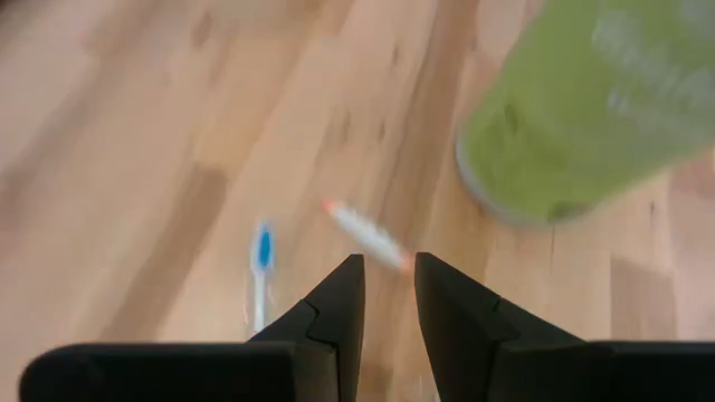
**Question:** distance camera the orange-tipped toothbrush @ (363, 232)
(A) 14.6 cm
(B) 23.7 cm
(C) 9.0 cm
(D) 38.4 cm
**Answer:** B

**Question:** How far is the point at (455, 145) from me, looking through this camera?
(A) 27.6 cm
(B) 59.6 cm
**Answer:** A

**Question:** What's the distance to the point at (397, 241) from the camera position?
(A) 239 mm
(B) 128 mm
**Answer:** A

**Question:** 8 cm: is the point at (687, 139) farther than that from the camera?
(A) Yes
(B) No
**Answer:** A

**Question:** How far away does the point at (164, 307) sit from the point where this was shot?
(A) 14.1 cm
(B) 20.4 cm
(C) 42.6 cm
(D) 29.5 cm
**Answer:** B

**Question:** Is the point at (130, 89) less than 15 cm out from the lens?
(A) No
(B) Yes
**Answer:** A

